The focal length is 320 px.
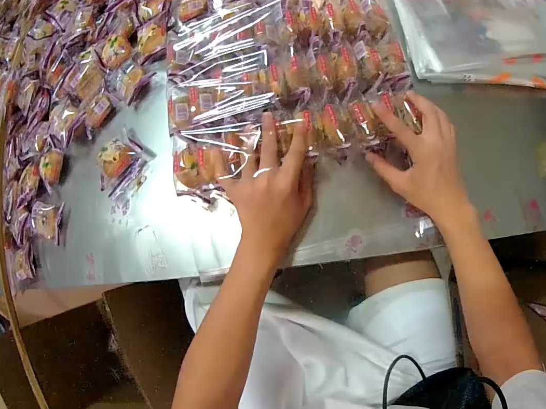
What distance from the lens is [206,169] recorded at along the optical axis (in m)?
0.409

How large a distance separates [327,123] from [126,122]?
349mm

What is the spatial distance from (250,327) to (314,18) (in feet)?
1.396

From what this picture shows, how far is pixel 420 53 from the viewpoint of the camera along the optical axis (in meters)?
0.420

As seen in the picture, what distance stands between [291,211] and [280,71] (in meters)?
0.190

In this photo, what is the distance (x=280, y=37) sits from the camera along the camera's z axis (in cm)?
40.7

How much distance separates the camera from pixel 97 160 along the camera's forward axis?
46.6 cm

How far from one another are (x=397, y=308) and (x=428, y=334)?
0.224ft

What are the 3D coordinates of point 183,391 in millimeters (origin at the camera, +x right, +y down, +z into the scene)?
(-110, 198, 299)

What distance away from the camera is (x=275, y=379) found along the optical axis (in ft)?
1.519

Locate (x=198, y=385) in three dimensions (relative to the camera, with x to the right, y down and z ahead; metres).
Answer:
(-0.090, 0.188, 0.299)

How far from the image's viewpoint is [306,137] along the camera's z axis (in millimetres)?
381

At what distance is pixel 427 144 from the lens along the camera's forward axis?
328 mm

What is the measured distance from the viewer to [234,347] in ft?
1.062

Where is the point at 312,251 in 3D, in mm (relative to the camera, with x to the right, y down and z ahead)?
(54, 66, 436)

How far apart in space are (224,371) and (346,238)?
0.237 meters

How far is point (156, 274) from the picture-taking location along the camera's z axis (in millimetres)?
473

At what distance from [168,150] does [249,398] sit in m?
0.423
